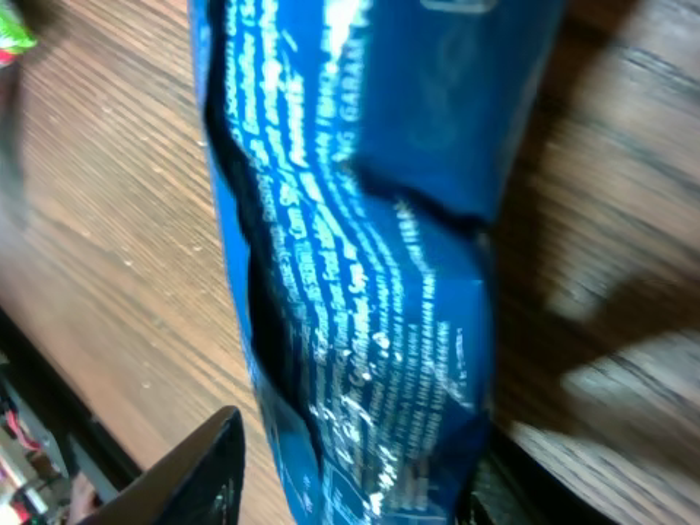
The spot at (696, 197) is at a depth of 6.2 cm.
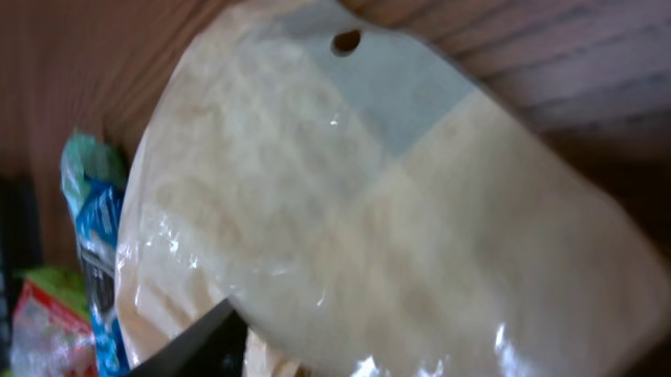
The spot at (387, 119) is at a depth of 9.5 cm.
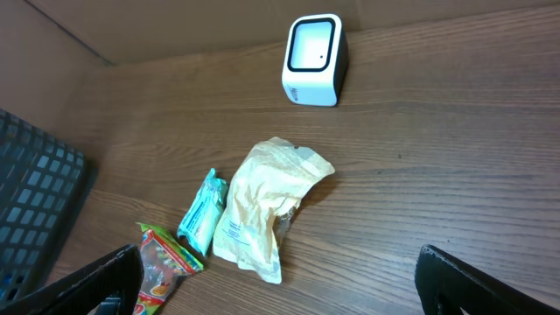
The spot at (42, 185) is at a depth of 56.6 cm.
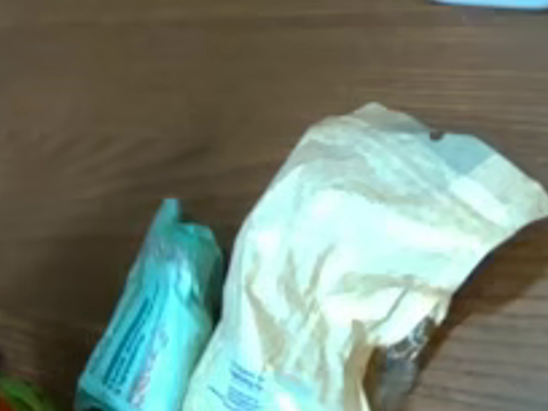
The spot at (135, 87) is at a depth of 59.9 cm.
